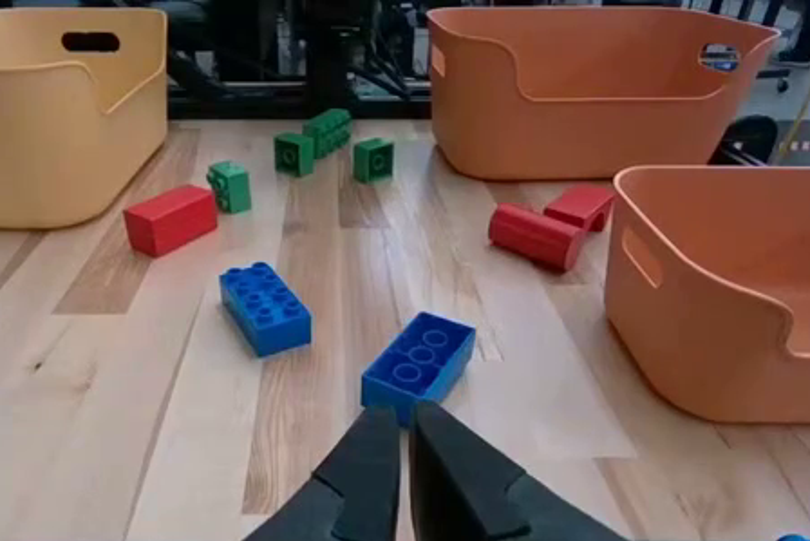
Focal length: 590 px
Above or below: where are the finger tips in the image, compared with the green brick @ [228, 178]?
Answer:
Below
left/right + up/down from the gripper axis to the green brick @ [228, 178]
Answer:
Left: 9.7 cm / up: 0.6 cm
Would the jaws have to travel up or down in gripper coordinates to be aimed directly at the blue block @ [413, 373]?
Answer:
Down
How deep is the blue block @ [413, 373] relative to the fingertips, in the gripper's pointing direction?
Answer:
Around 16.0 cm
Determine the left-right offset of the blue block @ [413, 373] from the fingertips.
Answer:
Right: 2.5 cm
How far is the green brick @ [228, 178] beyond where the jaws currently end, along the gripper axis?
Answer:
Around 37.2 cm
